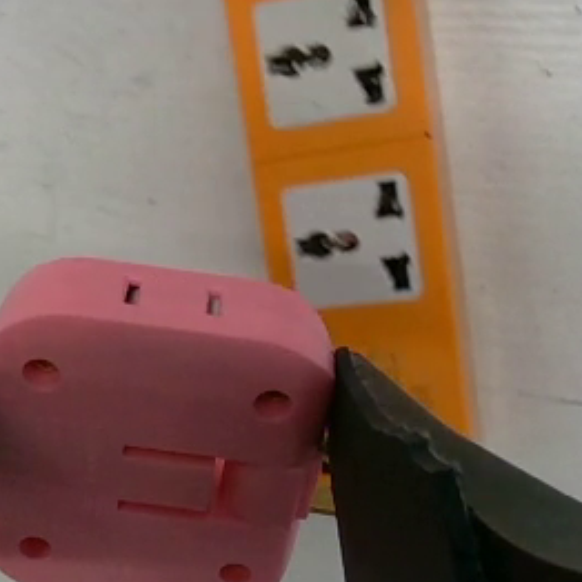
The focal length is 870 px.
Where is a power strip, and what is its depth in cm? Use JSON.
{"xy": [329, 32], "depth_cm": 22.4}
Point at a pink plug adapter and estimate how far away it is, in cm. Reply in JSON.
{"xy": [152, 398], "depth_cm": 13.5}
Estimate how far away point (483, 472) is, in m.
0.10
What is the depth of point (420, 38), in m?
0.22
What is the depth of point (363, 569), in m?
0.12
